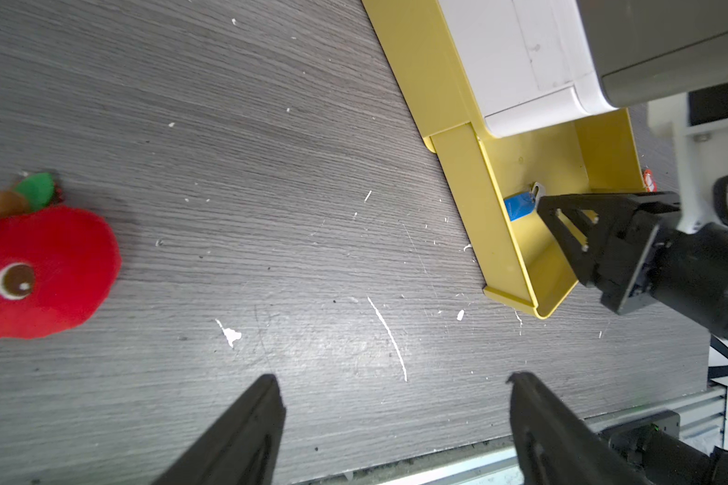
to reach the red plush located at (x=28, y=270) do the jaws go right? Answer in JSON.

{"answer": false}

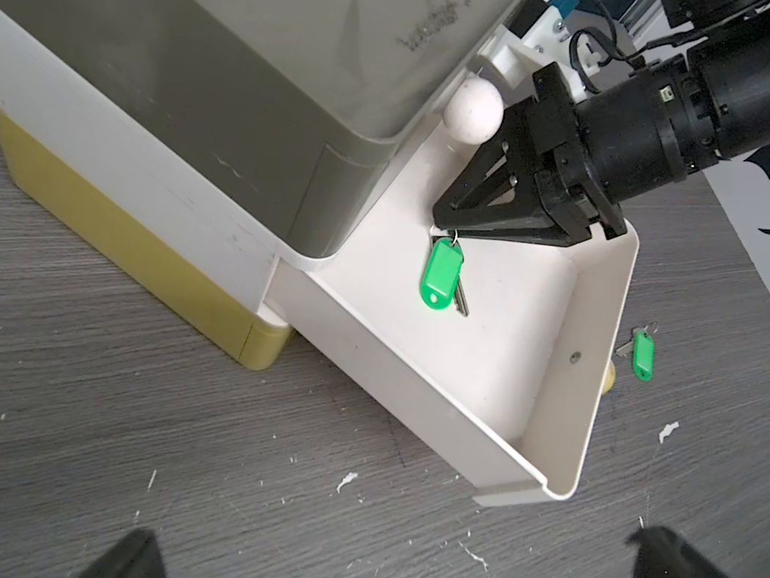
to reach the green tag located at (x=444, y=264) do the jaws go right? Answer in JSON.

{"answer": true}

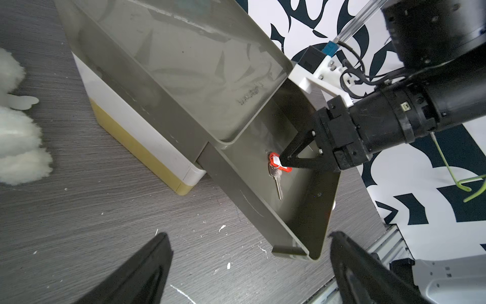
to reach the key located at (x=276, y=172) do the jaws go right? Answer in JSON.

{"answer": true}

